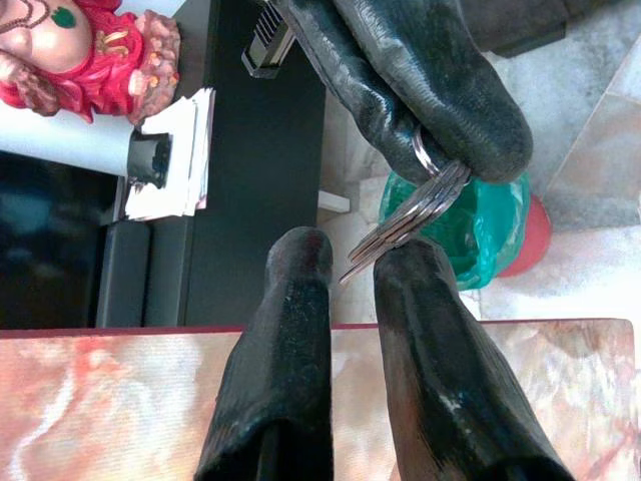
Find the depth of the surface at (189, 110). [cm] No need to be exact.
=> 74
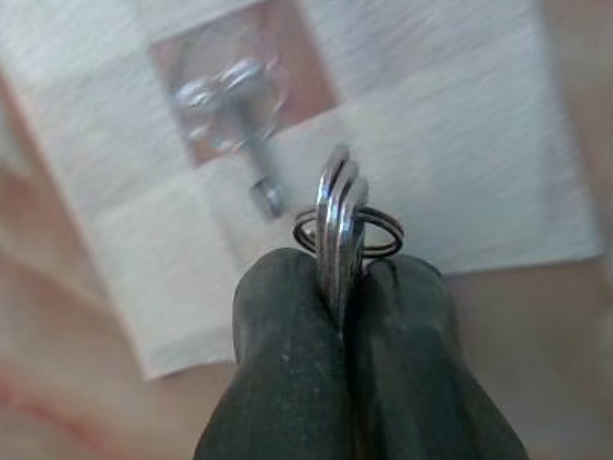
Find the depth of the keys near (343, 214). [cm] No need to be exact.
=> 9
